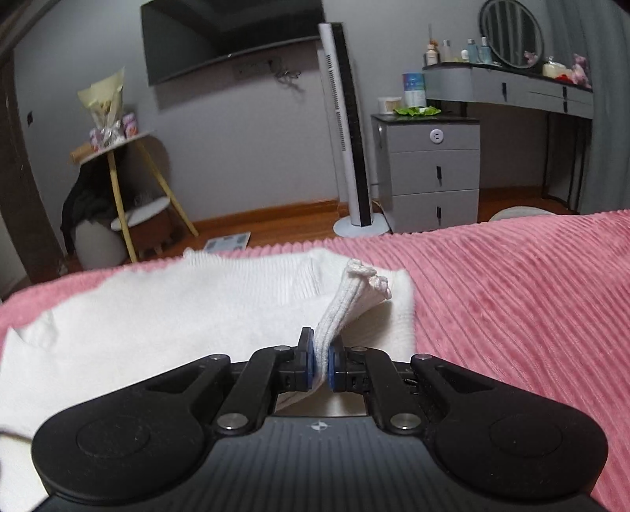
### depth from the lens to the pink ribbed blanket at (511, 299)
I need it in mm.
190 mm.

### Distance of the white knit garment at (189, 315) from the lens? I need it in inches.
8.7 in.

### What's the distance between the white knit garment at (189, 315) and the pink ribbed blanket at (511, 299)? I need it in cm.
25.6 cm.

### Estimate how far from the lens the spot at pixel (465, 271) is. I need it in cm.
23.1 cm.

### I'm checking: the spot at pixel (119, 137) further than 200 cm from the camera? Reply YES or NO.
NO.

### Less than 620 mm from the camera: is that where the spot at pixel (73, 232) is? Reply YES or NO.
NO.

